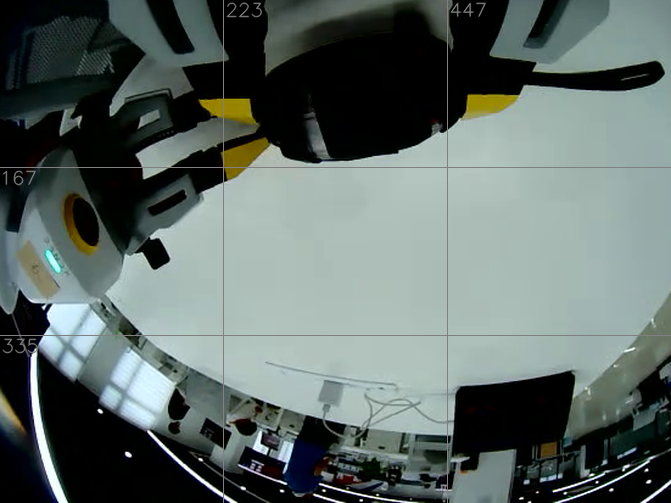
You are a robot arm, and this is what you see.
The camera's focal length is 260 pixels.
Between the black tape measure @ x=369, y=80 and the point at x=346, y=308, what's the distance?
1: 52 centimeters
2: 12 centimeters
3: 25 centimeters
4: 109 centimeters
3
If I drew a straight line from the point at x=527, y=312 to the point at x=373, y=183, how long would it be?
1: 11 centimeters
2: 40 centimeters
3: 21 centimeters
3
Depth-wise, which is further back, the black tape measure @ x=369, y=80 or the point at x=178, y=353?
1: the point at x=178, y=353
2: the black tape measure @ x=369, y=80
1
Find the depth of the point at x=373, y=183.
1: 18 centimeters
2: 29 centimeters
1
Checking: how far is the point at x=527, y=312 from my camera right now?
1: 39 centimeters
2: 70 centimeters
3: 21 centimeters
3
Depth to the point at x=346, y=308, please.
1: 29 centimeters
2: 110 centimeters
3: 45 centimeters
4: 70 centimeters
1
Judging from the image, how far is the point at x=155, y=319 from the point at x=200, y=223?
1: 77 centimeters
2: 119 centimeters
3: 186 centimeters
1
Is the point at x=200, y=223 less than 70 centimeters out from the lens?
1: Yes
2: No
1
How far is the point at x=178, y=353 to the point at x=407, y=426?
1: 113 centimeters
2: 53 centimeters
1
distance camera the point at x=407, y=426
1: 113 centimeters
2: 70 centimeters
2
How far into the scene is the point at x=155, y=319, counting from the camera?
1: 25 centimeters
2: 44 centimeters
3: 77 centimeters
3
